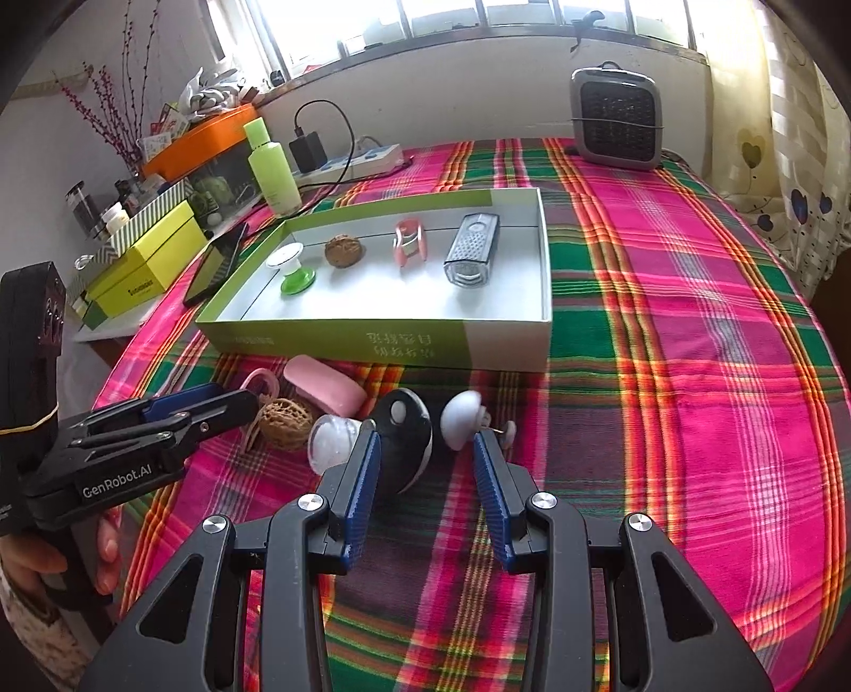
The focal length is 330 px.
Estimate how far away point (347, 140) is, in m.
0.564
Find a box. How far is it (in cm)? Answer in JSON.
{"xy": [391, 298], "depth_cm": 21.7}
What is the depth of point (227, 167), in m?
0.494
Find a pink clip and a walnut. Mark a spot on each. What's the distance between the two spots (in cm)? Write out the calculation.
Pink clip: pixel (409, 241), depth ≈ 24.0 cm
Walnut: pixel (344, 250), depth ≈ 24.6 cm
Difference in the image plane ≈ 5.2 cm
Depth difference = 24.6 - 24.0 = 0.6 cm
Total distance = √(difference in the image plane² + depth difference²) = √(5.2² + 0.6²) = 5.2 cm
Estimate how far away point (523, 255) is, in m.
0.216
